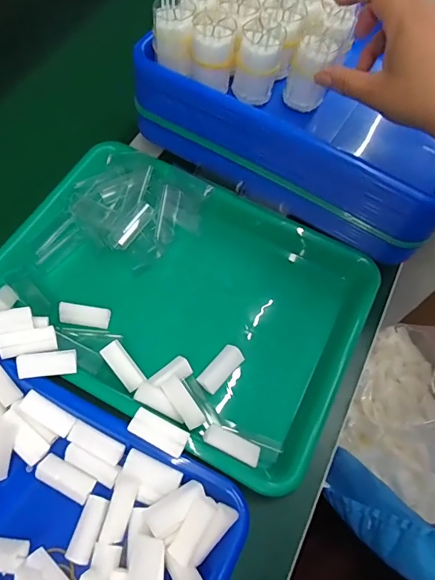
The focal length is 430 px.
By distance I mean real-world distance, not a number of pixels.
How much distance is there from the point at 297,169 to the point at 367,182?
0.064 meters

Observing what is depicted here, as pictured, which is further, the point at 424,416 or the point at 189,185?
the point at 424,416

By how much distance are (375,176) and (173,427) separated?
10.59 inches

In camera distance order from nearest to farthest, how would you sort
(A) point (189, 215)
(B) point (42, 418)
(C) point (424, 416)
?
1. (B) point (42, 418)
2. (A) point (189, 215)
3. (C) point (424, 416)

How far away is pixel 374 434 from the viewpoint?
79.8cm

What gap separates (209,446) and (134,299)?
0.164 m

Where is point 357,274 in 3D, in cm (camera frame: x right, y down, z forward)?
(14.1, -1.6, 44.4)

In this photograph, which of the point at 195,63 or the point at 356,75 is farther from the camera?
the point at 195,63

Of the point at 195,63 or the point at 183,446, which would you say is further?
the point at 195,63

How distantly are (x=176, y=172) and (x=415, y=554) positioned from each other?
0.383 metres

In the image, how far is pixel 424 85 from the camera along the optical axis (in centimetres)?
32.5

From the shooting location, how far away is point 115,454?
0.332m

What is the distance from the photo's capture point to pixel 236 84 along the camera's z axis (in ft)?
1.389

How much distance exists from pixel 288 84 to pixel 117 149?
186 millimetres

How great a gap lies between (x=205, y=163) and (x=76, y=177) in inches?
5.39

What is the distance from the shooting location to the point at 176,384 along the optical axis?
35.6 centimetres

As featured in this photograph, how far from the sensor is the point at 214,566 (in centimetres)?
29.9

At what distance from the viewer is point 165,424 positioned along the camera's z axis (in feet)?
1.076

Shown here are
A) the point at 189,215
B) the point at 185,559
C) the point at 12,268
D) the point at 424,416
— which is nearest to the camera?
the point at 185,559

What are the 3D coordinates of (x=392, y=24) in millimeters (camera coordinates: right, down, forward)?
(126, -192, 326)

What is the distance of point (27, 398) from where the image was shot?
0.337 metres

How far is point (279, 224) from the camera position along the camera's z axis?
17.74 inches

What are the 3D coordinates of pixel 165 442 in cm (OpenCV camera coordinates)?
(-4.1, 11.7, 32.2)
